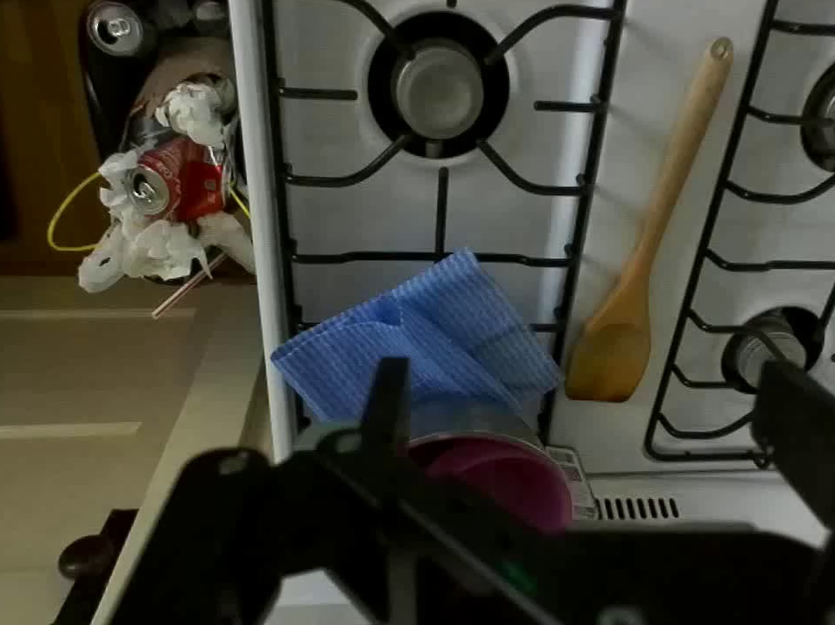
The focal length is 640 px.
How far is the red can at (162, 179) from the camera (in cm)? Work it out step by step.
Physical size ≈ 9.3 cm
Edge pixels: (129, 181), (220, 177)
Size in the image = √((220 - 129)² + (181 - 177)²) = 91 px
Depth = focal length · physical size / size in the image = 640 · 9.3 / 91 = 65.4 cm
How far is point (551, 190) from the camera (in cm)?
45.5
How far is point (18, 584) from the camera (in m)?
0.779
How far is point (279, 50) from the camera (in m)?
0.422
